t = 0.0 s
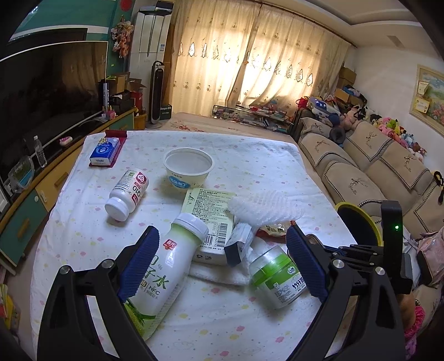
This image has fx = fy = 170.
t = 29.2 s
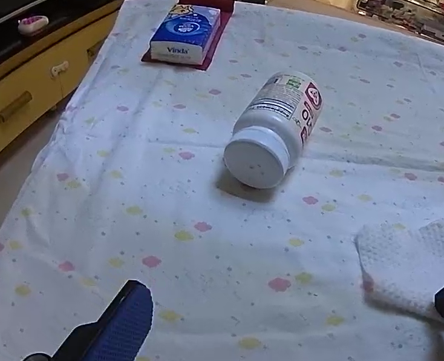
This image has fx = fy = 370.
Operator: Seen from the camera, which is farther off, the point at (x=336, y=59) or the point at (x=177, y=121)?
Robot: The point at (x=336, y=59)
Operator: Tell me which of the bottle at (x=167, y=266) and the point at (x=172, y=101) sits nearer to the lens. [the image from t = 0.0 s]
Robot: The bottle at (x=167, y=266)
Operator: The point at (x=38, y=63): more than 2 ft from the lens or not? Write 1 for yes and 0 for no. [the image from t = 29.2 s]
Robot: 1
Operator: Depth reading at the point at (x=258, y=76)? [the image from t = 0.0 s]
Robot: About 7.6 ft
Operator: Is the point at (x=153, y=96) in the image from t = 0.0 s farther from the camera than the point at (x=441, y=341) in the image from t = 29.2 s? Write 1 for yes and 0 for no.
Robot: 1
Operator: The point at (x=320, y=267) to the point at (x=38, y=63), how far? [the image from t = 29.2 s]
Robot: About 4.3 ft
